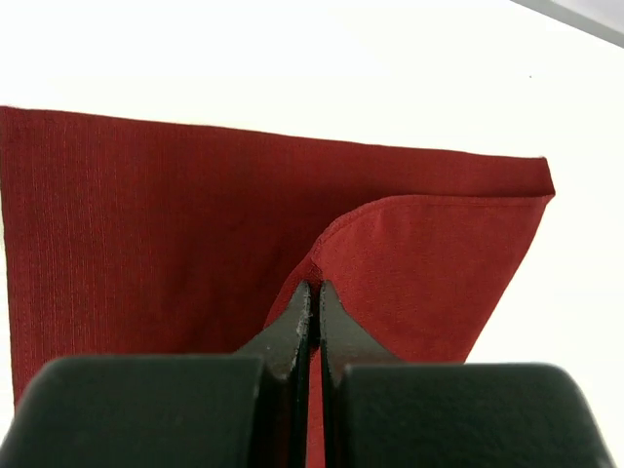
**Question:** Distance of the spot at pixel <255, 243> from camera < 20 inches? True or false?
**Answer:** True

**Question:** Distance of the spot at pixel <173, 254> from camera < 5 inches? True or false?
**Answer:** False

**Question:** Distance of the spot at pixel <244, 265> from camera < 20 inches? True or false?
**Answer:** True

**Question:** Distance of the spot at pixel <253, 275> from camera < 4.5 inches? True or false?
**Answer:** False

